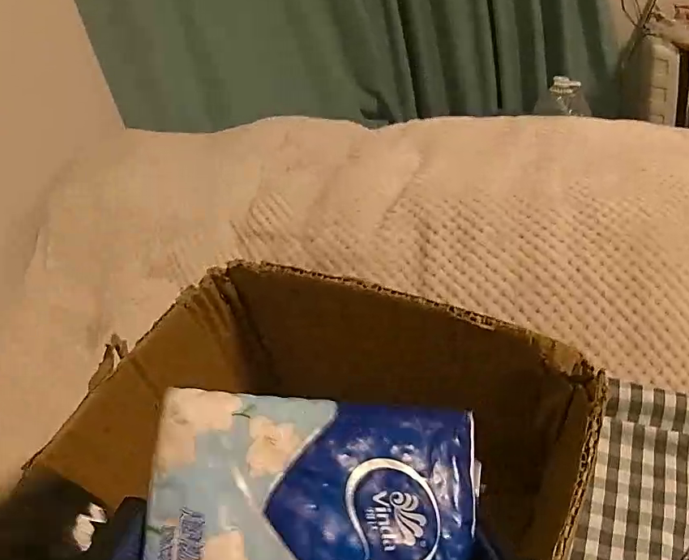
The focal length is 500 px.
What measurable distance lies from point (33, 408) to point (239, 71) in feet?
3.53

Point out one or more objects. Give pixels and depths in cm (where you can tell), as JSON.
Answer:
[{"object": "open cardboard box", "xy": [545, 497]}, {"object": "cream blanket", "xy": [553, 237], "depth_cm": 40.3}]

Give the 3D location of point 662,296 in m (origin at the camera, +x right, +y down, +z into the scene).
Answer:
(0.255, 0.001, 0.344)

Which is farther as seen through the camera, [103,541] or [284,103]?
[284,103]

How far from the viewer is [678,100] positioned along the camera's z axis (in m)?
1.36

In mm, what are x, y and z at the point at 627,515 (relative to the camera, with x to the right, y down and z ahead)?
(190, 143, 263)

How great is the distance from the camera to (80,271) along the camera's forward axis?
1.898 feet

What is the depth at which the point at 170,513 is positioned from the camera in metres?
0.09

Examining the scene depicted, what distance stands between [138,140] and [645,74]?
5.340ft

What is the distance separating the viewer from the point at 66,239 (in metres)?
0.63

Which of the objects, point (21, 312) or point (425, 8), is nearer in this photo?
point (21, 312)

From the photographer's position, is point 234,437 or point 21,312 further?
point 21,312

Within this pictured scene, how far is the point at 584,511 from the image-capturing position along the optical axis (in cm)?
27.3

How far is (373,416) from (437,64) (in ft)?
7.63

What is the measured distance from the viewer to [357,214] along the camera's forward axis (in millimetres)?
491

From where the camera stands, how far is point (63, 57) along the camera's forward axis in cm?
73.6

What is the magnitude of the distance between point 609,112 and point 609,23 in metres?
0.38

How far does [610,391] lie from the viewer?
0.32 m
